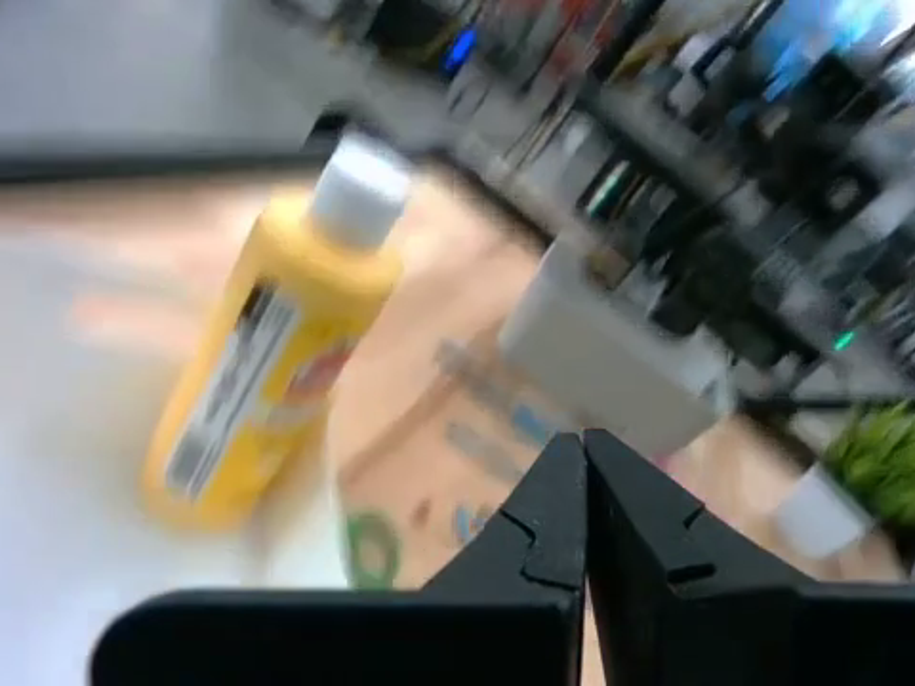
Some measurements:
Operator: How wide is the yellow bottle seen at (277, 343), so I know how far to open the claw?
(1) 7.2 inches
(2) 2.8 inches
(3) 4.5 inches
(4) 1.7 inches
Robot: 4
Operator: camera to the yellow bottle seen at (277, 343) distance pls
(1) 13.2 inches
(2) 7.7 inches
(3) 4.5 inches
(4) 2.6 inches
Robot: 2
